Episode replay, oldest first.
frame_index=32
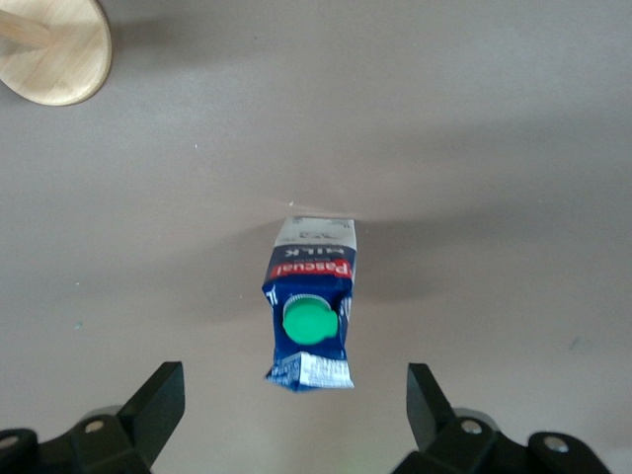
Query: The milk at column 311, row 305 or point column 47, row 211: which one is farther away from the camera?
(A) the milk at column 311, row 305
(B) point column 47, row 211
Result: B
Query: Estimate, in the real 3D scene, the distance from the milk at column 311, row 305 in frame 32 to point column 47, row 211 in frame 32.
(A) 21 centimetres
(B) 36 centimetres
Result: B
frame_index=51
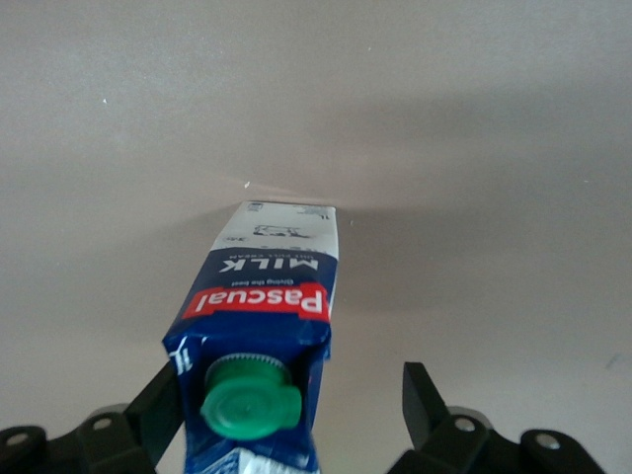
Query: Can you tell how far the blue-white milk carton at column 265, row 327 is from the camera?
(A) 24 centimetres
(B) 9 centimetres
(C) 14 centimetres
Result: C
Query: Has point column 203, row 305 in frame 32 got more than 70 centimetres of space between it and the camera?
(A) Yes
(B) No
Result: B
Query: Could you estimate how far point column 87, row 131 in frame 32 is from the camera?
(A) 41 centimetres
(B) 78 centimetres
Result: A
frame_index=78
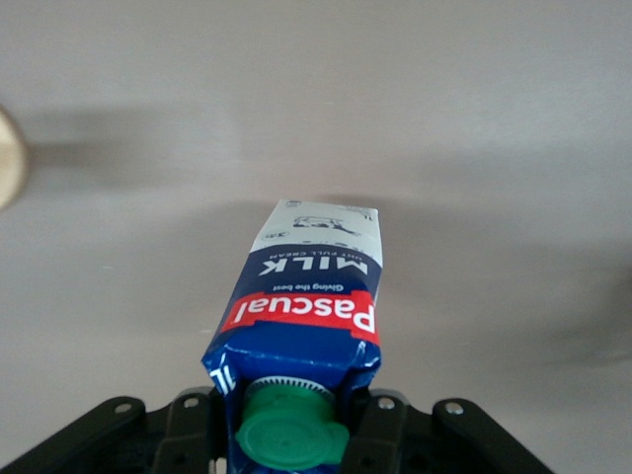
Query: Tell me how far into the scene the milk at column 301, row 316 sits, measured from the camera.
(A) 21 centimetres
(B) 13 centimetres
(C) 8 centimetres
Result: B
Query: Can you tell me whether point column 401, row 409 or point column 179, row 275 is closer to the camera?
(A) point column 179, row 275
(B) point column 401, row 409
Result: B
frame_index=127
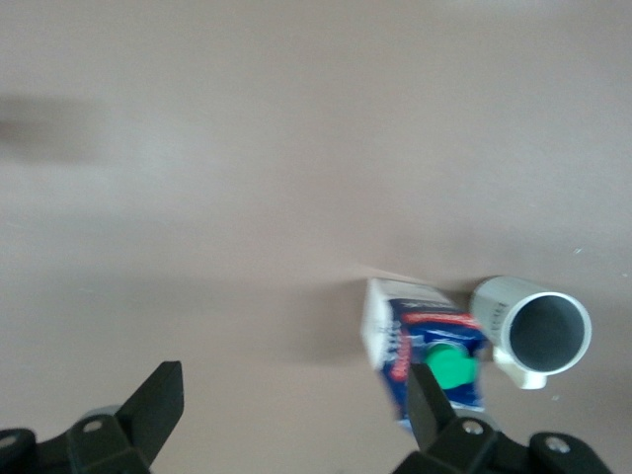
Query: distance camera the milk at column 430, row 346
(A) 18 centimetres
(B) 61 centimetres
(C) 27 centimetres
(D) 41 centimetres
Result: C
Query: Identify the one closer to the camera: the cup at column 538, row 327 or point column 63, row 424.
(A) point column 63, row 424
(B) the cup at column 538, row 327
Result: B
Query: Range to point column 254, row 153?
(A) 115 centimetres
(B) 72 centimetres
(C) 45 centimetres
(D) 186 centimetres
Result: C
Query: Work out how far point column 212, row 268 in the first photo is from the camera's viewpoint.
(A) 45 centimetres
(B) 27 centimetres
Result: A
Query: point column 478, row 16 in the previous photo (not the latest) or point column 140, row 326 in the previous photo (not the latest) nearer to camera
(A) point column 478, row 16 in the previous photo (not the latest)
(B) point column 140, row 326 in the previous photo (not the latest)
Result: A
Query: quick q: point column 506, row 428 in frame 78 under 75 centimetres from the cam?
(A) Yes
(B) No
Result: A
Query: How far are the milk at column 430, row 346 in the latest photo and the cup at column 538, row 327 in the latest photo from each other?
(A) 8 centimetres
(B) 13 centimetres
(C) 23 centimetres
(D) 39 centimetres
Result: C
